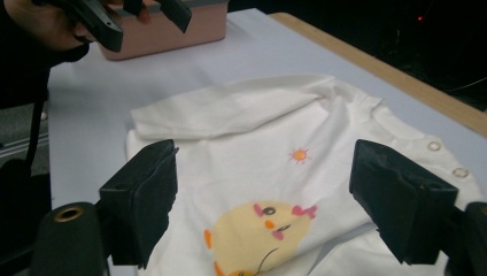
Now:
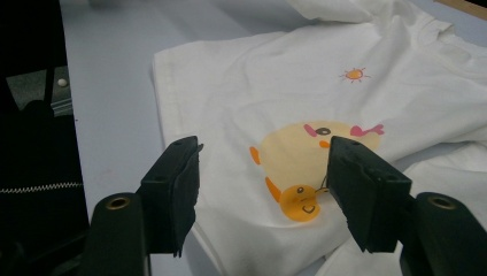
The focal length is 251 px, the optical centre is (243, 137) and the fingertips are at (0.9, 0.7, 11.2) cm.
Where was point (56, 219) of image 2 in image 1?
out of view
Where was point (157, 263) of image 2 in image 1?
out of view
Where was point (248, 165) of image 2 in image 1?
[201, 249]
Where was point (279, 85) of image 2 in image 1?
[236, 164]
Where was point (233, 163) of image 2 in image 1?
[189, 247]
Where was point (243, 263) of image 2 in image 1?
out of view
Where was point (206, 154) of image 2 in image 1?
[168, 236]
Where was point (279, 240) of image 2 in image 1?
out of view
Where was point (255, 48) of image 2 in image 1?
[219, 126]
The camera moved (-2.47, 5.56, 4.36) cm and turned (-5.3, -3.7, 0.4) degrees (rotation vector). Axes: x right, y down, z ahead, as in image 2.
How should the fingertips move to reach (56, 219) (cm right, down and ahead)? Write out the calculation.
Same point in image 1: out of view, so can't triangulate
Estimated depth ≈ 20.3 cm
Right of the camera ≈ -15.3 cm
Down from the camera ≈ 6.6 cm
Offset = (right, down, depth) − fingertips = (-15.3, 6.6, 20.3) − (0.9, 0.7, 11.2) = (-16.2, 5.9, 9.1) cm
Would the fingertips close on that exact spot? no
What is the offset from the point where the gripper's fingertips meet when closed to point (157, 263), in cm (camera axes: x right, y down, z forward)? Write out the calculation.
Same point in image 1: out of view, so can't triangulate
Estimated depth ≈ 14.2 cm
Right of the camera = (x − centre x) × depth / focal length = (157 − 243) × 14.2 / 251 = -4.9 cm
Down from the camera = (y − centre y) × depth / focal length = (263 − 137) × 14.2 / 251 = 7.1 cm
Offset = (right, down, depth) − fingertips = (-4.9, 7.1, 14.2) − (0.9, 0.7, 11.2) = (-5.8, 6.4, 3.0) cm
Would the fingertips close on that exact spot? no
